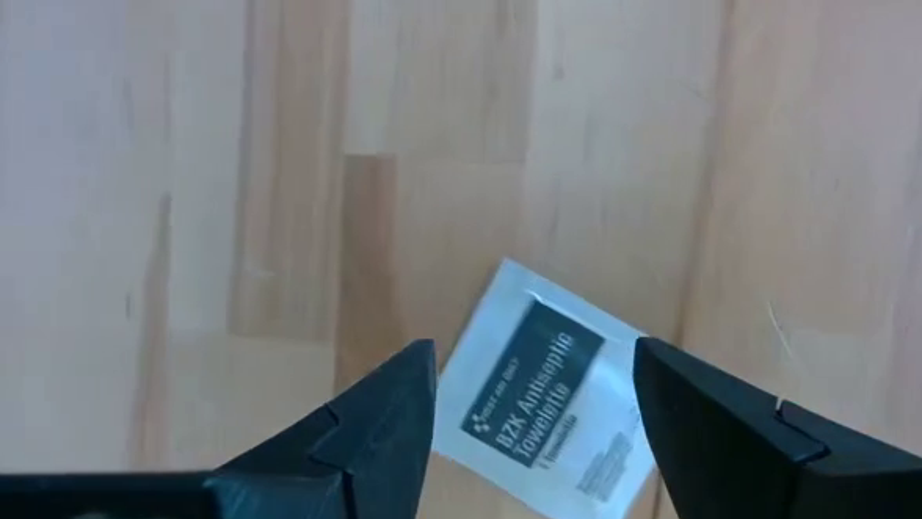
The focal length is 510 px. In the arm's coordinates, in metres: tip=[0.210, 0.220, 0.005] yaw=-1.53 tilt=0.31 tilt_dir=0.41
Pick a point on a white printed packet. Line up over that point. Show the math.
White printed packet: pixel (538, 417)
Going straight down, the gripper lands at: (549, 352)
Offset right in the image ≈ -0.002 m
Offset up in the image ≈ -0.016 m
Image right, in the arm's axes = (cos(yaw), sin(yaw)) = (cos(-1.53), sin(-1.53)) = (0.041, -0.999)
Image up, in the arm's axes = (-sin(yaw), cos(yaw)) = (0.999, 0.041)
Move = offset right · image right + offset up · image up = -0.002 · (0.041, -0.999) + (-0.016) · (0.999, 0.041) = (-0.016, 0.001) m
Target = tip + move = (0.210, 0.220) + (-0.016, 0.001) = (0.194, 0.221) m
Distance to move = √((-0.016)² + 0.001²) = 0.016 m
Lined up already (within 0.02 m)? 0.016 < 0.02, so yes
